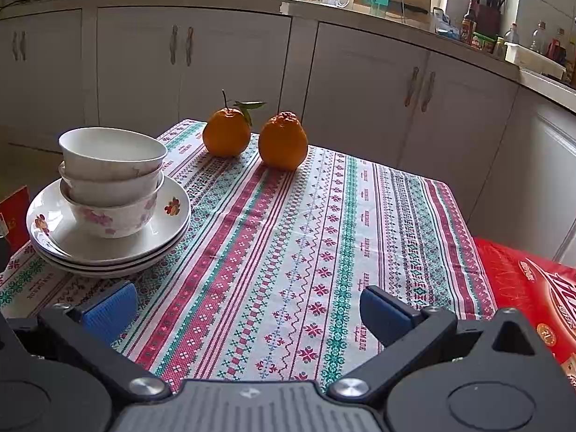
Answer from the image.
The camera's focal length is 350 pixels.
[INFO] the orange at (283, 141) real width: 7.9 cm.
[INFO] the plain white bowl at (102, 194) depth: 29.0 cm.
